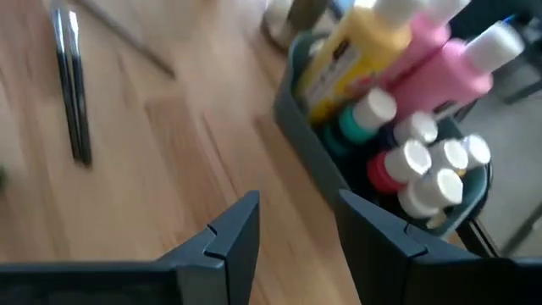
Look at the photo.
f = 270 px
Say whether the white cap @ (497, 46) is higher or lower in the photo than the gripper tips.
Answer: higher
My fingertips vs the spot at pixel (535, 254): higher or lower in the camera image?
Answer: higher
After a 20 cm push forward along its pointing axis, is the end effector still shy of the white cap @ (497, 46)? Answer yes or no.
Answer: no
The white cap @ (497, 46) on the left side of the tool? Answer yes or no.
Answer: no
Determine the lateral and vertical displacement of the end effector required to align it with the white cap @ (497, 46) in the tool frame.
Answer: right by 14.2 cm / up by 5.8 cm
